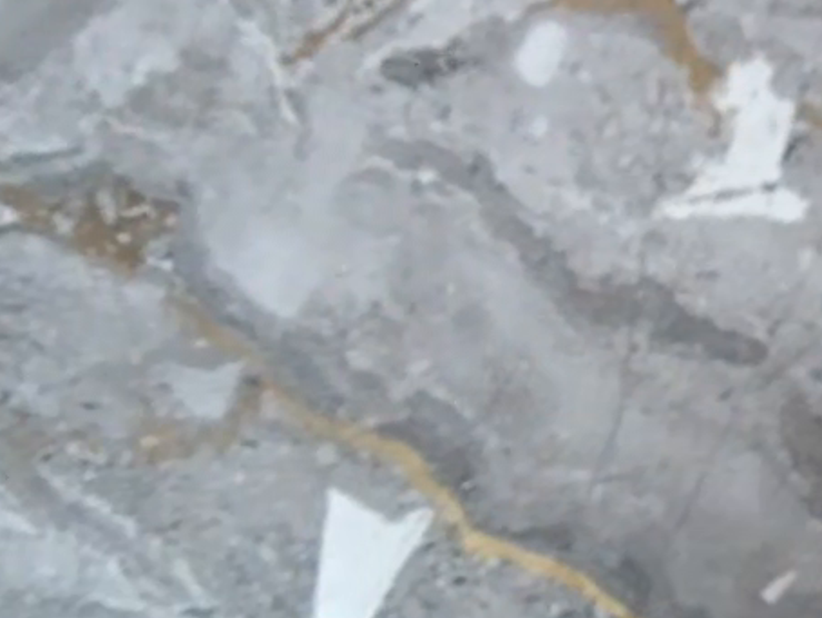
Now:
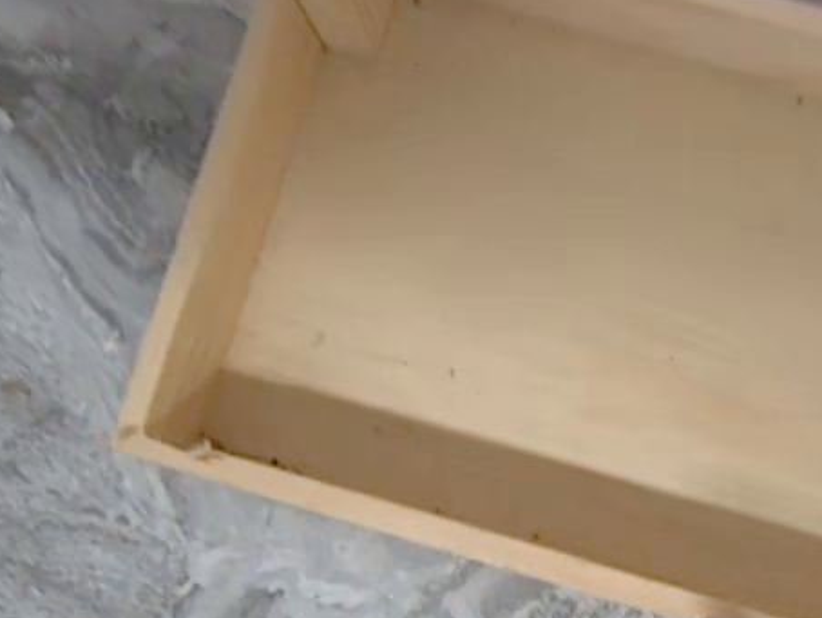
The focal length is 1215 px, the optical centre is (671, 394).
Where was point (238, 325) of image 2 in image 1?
out of view
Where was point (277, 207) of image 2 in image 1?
out of view
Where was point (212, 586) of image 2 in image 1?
out of view
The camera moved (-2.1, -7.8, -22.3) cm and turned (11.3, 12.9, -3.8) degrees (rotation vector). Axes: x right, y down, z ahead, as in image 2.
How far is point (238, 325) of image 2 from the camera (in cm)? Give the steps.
In image 1: out of view, so can't triangulate
Depth by eye: about 33.9 cm
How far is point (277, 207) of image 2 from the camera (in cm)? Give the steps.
In image 1: out of view, so can't triangulate
Depth by eye: about 34.5 cm
